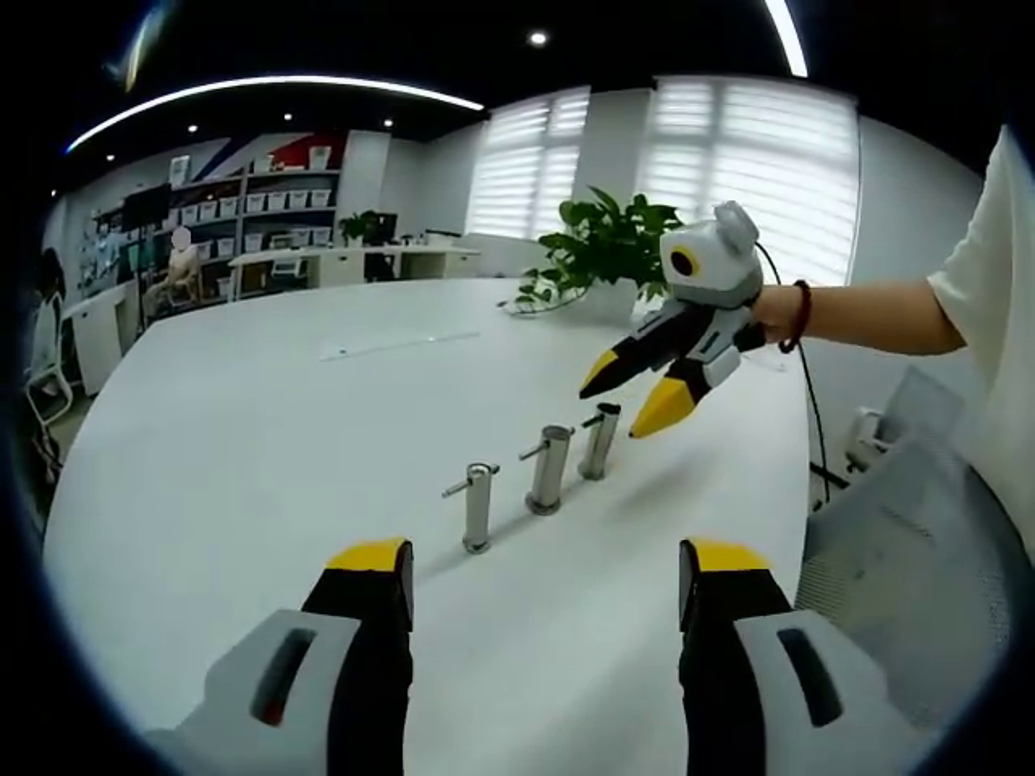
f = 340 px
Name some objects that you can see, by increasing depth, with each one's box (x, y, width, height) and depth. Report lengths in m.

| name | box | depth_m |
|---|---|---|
| green potted plant | [516, 188, 166, 130] | 0.769 |
| white storage box | [309, 146, 23, 24] | 3.086 |
| white window blind | [466, 87, 123, 152] | 3.143 |
| white storage box | [312, 228, 20, 18] | 3.655 |

